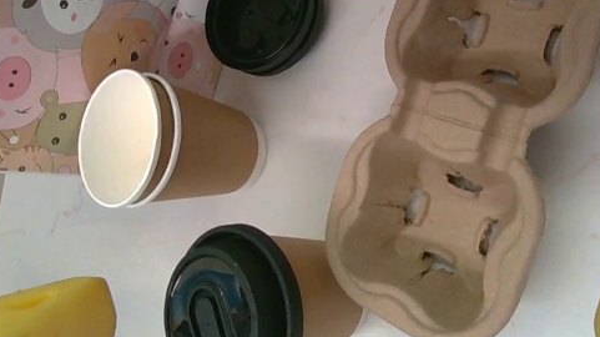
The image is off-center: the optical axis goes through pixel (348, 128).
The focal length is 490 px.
Question: Report the 3D vector pointing from the gripper's fingertips to the open brown cup. Axes: x right, y down, z forward. Units: centimeters.
Answer: (-10.9, -2.6, 19.3)

Question: Suppose the fingertips of the gripper sit at the origin. Along the camera axes, x right, y down, z forward, where is the two-cup pulp carrier, in centimeters?
Answer: (5.6, -3.3, 13.8)

Question: In centimeters, how far is the loose black lid from the fingertips along x, y and z, given camera axes x right, y down, z forward? Positive values mean it lies in that axis's positive direction from the fingertips.
Answer: (-6.4, -12.0, 27.1)

